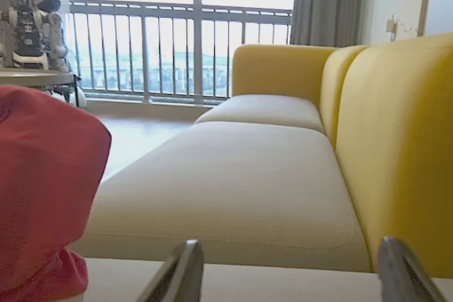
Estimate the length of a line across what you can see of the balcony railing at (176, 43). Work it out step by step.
Actual span ≈ 86.2 cm
Edge pixels: (174, 101), (179, 4)
Span in pixels = √((179 − 174)² + (101 − 4)²) = 97 px
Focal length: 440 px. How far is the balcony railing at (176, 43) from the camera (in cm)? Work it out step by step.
Depth = focal length × actual span ÷ span in pixels = 440 × 86.2 ÷ 97 = 391.0 cm
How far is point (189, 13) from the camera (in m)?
3.972
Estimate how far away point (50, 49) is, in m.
2.863
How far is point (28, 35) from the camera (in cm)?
276.6
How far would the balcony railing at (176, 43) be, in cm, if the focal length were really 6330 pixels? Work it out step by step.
Depth = focal length × actual span ÷ span in pixels = 6330 × 86.2 ÷ 97 = 5625.2 cm
